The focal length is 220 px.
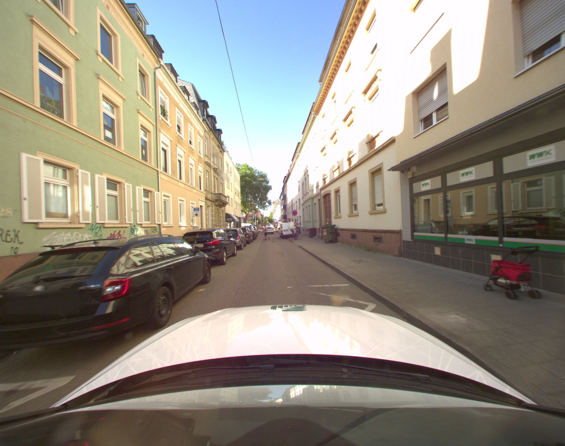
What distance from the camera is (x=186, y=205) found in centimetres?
1755

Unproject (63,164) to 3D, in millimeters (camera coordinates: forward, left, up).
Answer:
(7106, 7099, 1884)

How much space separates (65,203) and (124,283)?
728 centimetres

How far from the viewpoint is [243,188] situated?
2586 inches

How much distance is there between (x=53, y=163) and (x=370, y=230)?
1220cm

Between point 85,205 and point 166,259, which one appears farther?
point 85,205

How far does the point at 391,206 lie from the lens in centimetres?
874

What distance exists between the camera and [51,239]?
6.69 m

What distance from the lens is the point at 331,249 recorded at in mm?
12208

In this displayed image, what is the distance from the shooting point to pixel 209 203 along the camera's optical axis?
23961 mm

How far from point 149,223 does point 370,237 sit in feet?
39.6

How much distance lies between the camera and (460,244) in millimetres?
5663

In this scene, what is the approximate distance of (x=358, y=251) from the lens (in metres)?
10.3

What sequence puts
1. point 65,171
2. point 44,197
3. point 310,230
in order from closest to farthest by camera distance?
point 44,197, point 65,171, point 310,230

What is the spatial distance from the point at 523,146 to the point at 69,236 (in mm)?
12305

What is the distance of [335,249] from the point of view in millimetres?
12019

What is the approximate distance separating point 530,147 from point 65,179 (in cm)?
1264

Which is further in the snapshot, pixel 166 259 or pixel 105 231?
pixel 105 231

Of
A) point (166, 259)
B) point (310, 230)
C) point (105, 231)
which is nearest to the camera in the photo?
point (166, 259)

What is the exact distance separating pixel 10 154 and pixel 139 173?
18.8ft

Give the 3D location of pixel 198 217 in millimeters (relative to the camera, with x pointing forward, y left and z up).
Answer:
(20183, 7828, 487)

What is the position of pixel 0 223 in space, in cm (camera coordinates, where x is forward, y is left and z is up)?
(544, 698, 0)

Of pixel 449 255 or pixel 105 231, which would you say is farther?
pixel 105 231
